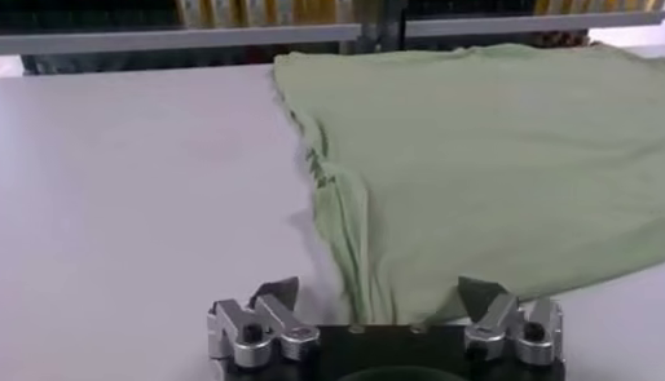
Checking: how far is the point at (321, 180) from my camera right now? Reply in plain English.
The photo places the point at (321, 180) at a depth of 327 millimetres.
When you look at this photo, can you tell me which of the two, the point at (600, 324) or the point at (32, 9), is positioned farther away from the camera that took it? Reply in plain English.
From the camera's viewpoint, the farther of the point at (600, 324) and the point at (32, 9) is the point at (32, 9).
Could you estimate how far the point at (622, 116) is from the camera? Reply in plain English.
From where the picture was taken, the point at (622, 116) is about 432 millimetres away.
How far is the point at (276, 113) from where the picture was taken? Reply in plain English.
The camera depth at the point at (276, 113) is 442 millimetres.
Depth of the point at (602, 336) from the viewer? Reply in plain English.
The distance between the lens and the point at (602, 336) is 216 millimetres.
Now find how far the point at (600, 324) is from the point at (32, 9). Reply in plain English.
Measured in 3D, the distance from the point at (32, 9) to the point at (600, 324) is 1160 millimetres.
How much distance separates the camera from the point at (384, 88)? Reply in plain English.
The photo places the point at (384, 88) at a depth of 486 millimetres.
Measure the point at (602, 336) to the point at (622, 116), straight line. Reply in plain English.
The point at (602, 336) and the point at (622, 116) are 313 millimetres apart.
